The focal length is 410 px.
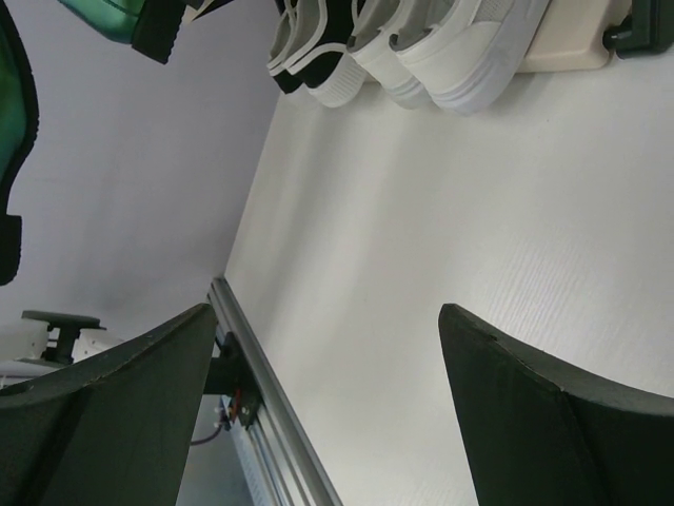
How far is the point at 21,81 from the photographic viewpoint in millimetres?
377

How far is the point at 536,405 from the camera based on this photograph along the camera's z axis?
0.079 meters

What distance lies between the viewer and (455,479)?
322mm

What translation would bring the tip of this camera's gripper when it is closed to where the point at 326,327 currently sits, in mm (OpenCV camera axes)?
(-9, 68, 370)

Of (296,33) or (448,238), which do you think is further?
(296,33)

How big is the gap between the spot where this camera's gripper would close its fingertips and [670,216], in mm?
216

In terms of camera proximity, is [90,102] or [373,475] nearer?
[373,475]

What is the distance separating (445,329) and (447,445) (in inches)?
9.33

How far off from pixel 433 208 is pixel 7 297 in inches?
33.06

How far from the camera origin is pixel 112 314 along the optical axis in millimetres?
891

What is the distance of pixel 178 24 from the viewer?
37.9cm

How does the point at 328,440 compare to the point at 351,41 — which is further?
the point at 328,440

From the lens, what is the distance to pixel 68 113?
0.715 meters

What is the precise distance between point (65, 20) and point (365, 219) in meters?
0.611

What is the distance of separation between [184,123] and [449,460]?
74.3 centimetres

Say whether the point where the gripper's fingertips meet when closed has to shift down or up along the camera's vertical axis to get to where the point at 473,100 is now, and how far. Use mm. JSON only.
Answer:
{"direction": "up", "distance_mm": 139}

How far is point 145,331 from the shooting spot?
940 millimetres

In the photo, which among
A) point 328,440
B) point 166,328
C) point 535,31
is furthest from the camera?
point 328,440

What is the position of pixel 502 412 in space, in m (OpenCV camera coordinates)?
(0.038, 0.036, 0.095)

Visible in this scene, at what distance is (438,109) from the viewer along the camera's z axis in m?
0.412

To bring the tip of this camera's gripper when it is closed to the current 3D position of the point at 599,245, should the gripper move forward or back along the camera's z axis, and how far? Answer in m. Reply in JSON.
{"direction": "forward", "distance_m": 0.113}

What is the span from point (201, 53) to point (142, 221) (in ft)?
1.147

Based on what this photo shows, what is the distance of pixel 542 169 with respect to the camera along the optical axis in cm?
30.5

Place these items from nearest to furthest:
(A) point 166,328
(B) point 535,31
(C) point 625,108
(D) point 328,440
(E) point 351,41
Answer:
(A) point 166,328 → (C) point 625,108 → (B) point 535,31 → (E) point 351,41 → (D) point 328,440

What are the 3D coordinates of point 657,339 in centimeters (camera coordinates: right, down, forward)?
(18.0, 4.7, 22.8)

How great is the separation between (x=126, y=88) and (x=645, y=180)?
79.2cm

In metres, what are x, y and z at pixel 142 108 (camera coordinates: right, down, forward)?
(-0.361, -0.276, 0.760)
